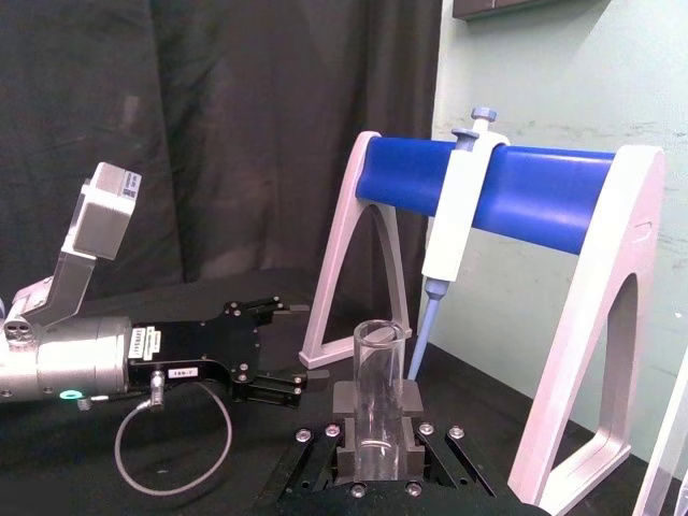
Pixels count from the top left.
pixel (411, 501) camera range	99 millimetres
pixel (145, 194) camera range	668 millimetres
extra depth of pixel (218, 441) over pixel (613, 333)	61 millimetres
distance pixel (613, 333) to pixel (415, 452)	267 millimetres
